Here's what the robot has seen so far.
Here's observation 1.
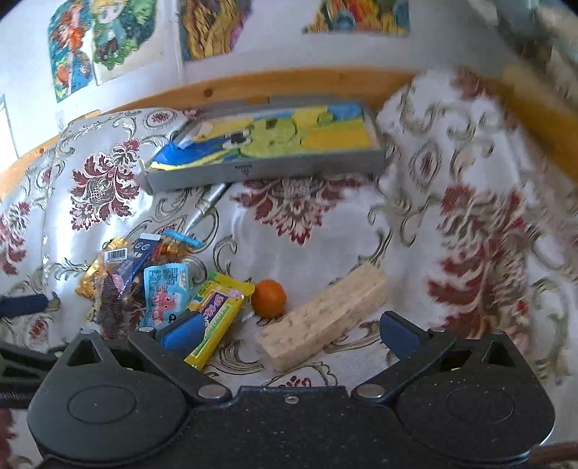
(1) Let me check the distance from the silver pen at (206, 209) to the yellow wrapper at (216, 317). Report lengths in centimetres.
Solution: 17.4 cm
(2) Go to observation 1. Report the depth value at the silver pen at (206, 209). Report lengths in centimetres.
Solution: 34.6 cm
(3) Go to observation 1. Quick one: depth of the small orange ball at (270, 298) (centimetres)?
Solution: 24.9 cm
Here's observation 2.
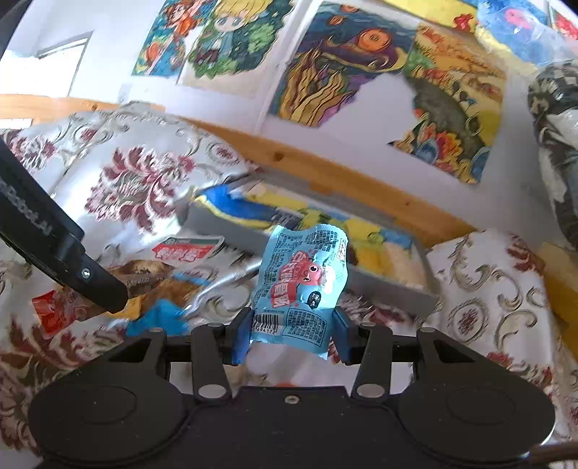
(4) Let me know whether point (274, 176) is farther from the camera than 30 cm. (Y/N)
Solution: Y
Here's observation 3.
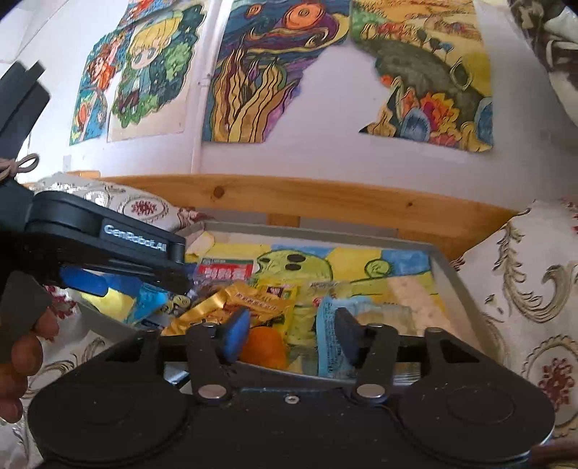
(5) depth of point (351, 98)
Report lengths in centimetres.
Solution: 38.9 cm
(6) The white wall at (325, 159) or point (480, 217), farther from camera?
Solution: the white wall at (325, 159)
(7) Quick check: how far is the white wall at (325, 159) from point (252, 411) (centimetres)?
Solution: 41.7 cm
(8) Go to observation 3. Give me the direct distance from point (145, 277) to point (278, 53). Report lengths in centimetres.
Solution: 46.1 cm
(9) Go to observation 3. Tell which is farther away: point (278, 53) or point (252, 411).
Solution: point (278, 53)
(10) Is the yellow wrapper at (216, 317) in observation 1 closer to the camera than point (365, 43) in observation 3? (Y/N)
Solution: Y
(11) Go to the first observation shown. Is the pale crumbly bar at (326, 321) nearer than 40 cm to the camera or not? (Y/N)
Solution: Y
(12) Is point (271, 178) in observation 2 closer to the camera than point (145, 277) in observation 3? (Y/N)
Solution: N
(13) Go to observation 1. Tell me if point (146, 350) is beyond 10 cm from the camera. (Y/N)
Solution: N
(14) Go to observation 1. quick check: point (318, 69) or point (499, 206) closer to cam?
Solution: point (499, 206)
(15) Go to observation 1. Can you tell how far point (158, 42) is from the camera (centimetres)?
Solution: 46.0 cm
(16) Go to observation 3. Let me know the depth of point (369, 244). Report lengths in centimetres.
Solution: 35.9 cm
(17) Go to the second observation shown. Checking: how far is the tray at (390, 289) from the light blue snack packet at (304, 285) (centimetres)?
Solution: 20.1 cm
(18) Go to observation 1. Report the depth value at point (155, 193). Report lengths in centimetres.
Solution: 40.4 cm
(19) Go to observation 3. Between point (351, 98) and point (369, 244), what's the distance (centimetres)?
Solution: 24.3 cm
